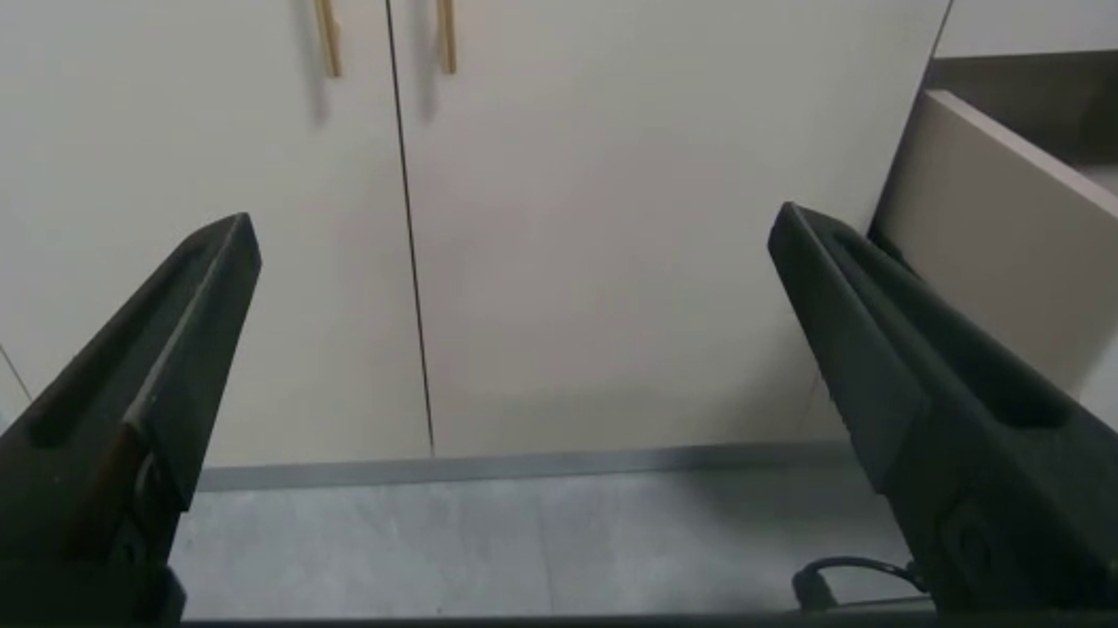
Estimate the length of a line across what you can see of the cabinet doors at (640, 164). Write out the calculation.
True size ≈ 40.4 cm
Edge pixels: (408, 164), (889, 164)
Size in the image = 889 - 408 = 481 px
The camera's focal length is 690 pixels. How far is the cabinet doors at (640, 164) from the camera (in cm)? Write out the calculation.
Distance from the camera = focal length · true size / size in the image = 690 · 40.4 / 481 = 58.0 cm
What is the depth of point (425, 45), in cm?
48.7
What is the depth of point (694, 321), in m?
0.661
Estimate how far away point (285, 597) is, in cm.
72.5
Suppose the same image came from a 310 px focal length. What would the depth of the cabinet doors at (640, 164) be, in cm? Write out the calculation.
Distance from the camera = focal length · true size / size in the image = 310 · 40.4 / 481 = 26.0 cm
